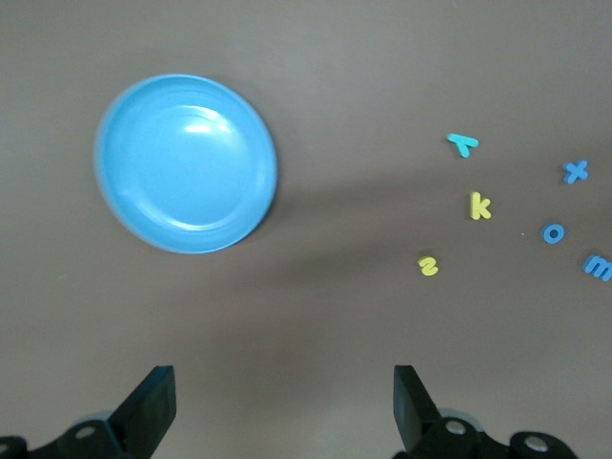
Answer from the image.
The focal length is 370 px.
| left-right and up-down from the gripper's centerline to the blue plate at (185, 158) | Left 132 millimetres / up 126 millimetres. |
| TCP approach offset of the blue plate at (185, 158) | 274 millimetres. |
